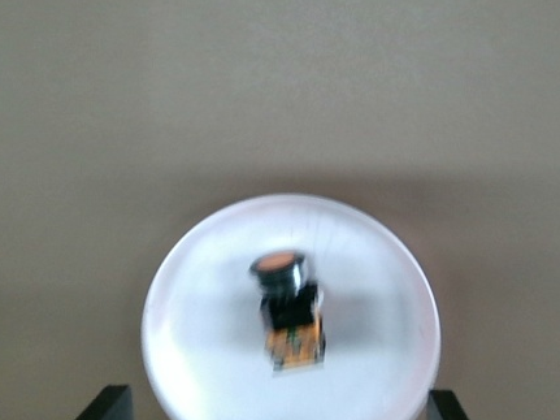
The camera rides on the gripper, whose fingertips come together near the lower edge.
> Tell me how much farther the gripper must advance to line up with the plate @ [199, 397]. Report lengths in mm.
Still 165 mm.
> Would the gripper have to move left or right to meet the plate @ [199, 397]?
I'm going with left.
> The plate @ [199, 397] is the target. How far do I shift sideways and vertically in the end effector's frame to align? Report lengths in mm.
The gripper should go 67 mm left and 80 mm down.
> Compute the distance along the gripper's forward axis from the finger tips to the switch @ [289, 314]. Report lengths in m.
Estimated 0.134 m.
